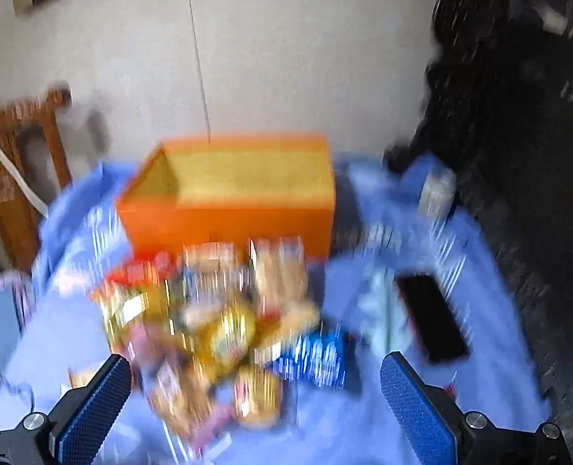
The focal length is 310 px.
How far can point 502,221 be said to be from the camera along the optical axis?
44.1cm

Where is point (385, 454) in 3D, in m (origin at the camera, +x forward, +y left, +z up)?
(0.272, -0.120, -0.245)

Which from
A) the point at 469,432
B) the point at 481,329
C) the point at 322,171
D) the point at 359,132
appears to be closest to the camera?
the point at 469,432

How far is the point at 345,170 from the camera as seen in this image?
67.7 centimetres

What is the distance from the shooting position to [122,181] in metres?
0.697

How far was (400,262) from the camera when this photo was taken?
1.639 feet

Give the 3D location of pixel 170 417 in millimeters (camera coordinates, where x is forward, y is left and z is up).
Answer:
(279, 126, -202)

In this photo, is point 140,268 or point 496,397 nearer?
point 496,397

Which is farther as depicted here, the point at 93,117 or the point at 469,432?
the point at 93,117

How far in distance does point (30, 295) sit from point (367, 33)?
42.22 inches

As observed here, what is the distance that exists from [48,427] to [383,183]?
0.650 m

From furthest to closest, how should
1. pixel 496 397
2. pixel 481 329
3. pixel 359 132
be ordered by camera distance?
pixel 359 132 → pixel 481 329 → pixel 496 397

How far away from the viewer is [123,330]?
0.335 metres

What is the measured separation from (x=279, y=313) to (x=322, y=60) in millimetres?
492

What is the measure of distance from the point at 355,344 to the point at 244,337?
0.524 feet

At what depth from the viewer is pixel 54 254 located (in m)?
0.570

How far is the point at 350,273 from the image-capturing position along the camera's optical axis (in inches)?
18.97

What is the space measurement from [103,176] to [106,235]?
0.178m

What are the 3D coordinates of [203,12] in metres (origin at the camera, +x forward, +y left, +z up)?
(0.491, 0.151, 0.449)

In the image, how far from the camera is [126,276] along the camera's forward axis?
42.3 cm

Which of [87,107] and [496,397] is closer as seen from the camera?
[496,397]

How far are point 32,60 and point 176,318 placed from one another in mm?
778

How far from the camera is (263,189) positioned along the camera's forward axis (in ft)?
2.161
